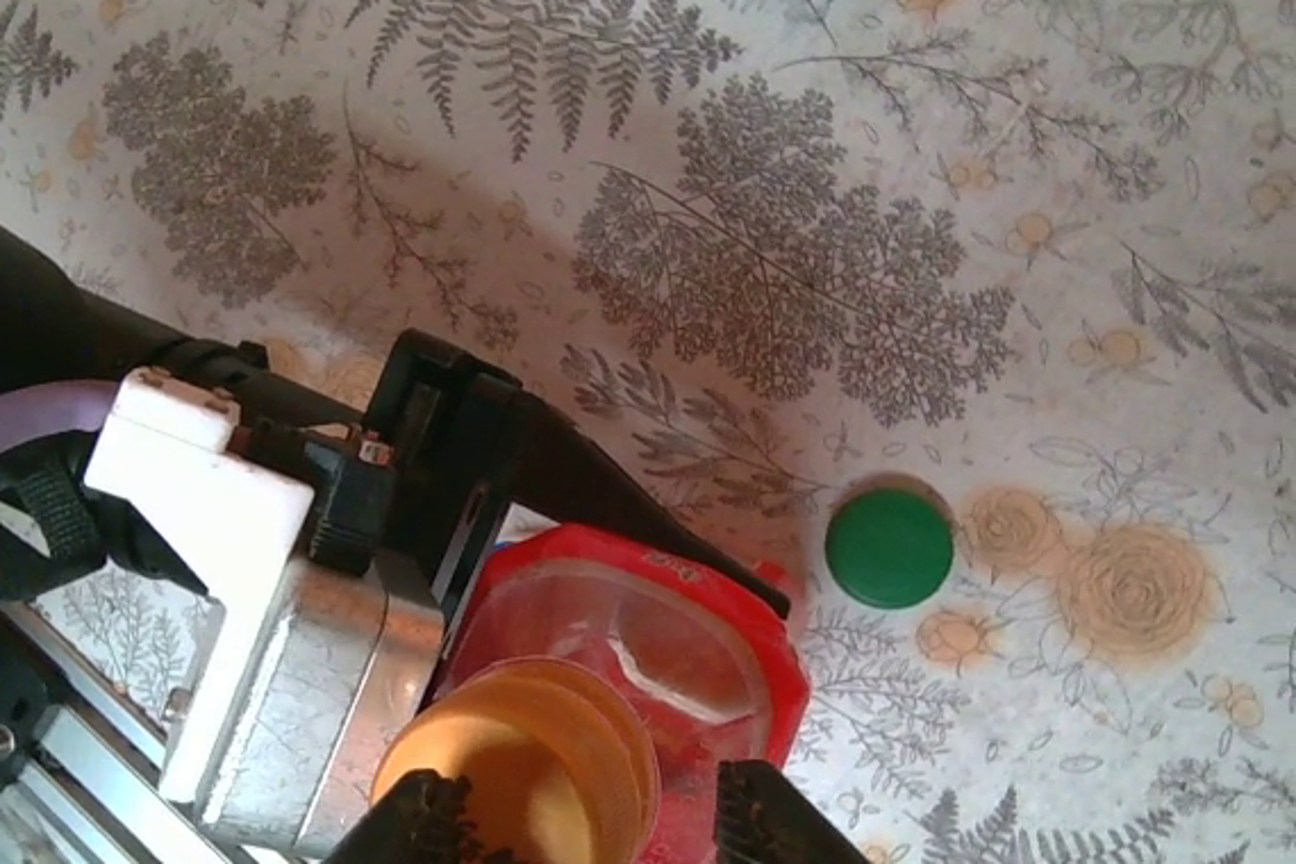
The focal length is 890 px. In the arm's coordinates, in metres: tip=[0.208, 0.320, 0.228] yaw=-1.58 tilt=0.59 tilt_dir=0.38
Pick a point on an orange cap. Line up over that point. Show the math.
Orange cap: pixel (524, 806)
Where the gripper would land: (590, 809)
Error right in the image ≈ -0.006 m
Error up in the image ≈ 0.001 m
Image right, in the arm's axes = (cos(yaw), sin(yaw)) = (cos(-1.58), sin(-1.58)) = (-0.009, -1.000)
Image up, in the arm's axes = (-sin(yaw), cos(yaw)) = (1.000, -0.009)
Move = error right × image right + error up × image up = -0.006 × (-0.009, -1.000) + 0.001 × (1.000, -0.009) = (0.001, 0.006) m
Goal = tip + move = (0.208, 0.320) + (0.001, 0.006) = (0.209, 0.326) m
Length of the move = √(0.001² + 0.006²) = 0.006 m
Lined up to begin with (within 0.02 m)? 0.006 < 0.02, so yes
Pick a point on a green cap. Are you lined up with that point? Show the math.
Green cap: pixel (890, 544)
Where the gripper would land: (590, 809)
Error right in the image ≈ 0.051 m
Error up in the image ≈ 0.034 m
Image right, in the arm's axes = (cos(yaw), sin(yaw)) = (cos(-1.58), sin(-1.58)) = (-0.009, -1.000)
Image up, in the arm's axes = (-sin(yaw), cos(yaw)) = (1.000, -0.009)
Move = error right × image right + error up × image up = 0.051 × (-0.009, -1.000) + 0.034 × (1.000, -0.009) = (0.034, -0.051) m
Goal = tip + move = (0.208, 0.320) + (0.034, -0.051) = (0.242, 0.269) m
Length of the move = √(0.034² + (-0.051)²) = 0.061 m
Lined up (within 0.02 m)? 0.061 ≥ 0.02, so no
